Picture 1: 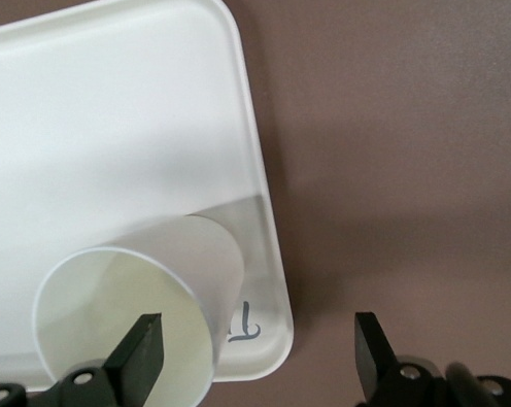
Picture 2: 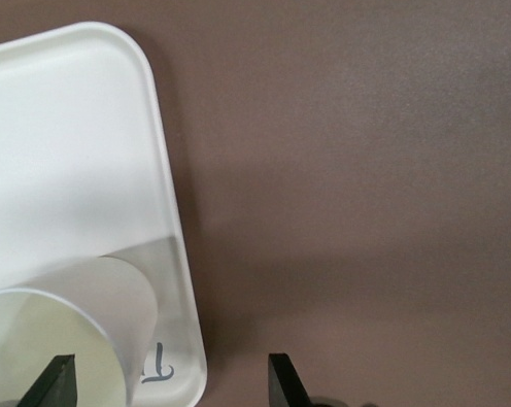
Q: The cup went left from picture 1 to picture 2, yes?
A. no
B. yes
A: B
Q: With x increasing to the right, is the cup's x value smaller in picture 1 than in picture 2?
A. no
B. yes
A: A
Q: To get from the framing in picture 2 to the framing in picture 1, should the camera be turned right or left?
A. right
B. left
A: B
